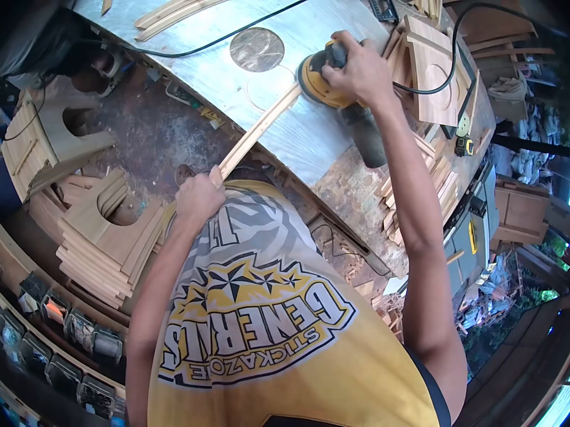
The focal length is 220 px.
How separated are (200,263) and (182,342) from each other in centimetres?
12.6

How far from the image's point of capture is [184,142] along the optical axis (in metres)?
1.08

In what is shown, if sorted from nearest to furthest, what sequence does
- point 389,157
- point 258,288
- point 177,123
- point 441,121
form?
point 258,288 → point 389,157 → point 441,121 → point 177,123

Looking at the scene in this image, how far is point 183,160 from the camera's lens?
112.5 cm

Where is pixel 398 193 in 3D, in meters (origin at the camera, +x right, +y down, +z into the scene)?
(0.173, -0.033, 0.305)

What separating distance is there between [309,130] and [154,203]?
103.9cm

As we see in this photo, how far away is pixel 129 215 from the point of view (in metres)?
1.12

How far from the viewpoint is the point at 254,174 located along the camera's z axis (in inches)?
26.32

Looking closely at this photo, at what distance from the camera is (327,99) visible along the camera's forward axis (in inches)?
14.95

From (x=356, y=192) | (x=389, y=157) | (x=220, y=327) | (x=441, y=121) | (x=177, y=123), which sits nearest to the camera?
(x=220, y=327)

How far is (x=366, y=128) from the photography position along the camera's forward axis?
371mm

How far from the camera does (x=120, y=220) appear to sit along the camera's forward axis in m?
1.06

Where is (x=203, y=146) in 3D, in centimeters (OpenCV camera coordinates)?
(-46.2, -38.5, 115.6)

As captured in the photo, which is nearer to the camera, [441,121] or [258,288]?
[258,288]

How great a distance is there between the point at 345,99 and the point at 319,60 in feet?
0.29

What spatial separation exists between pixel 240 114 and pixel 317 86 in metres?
0.16

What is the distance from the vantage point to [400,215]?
1.035ft

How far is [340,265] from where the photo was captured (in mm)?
1712

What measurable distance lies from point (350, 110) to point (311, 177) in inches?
6.93

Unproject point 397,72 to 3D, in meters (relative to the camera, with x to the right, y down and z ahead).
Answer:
(0.244, -0.315, 0.363)

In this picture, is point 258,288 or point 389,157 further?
point 389,157

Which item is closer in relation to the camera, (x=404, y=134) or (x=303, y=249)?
(x=404, y=134)

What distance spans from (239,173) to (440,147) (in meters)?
0.63
